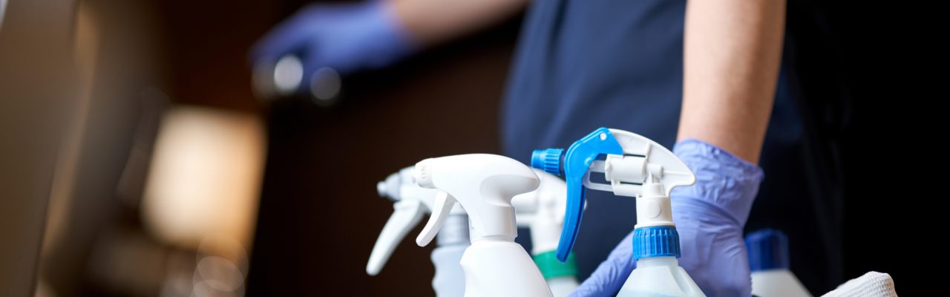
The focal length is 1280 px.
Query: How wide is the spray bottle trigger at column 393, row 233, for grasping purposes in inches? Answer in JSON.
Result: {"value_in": 0.7}
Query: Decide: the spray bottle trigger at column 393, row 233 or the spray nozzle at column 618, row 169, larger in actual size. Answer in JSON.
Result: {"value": "spray nozzle"}
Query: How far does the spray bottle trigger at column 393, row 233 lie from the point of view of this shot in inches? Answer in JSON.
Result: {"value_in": 38.6}
